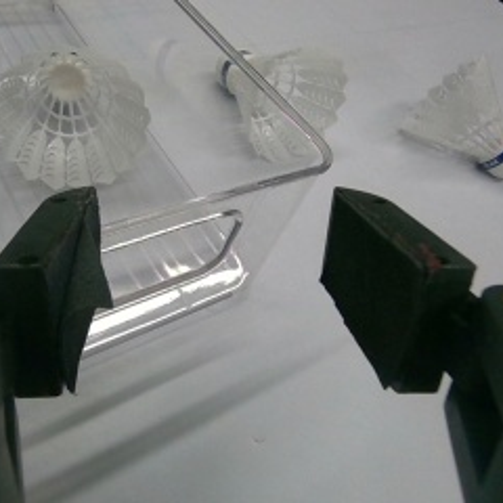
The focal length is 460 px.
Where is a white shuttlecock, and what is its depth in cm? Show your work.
Location: (72, 116)
Opposite edges: (42, 180), (94, 54)
Span in the image = √((94 − 42)² + (180 − 54)²) = 136 px
Physical span ≈ 6.8 cm
Distance = focal length × physical span / span in the image = 460 × 6.8 / 136 = 23.0 cm
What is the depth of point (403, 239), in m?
0.087
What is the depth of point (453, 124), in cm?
28.6
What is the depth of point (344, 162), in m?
0.280
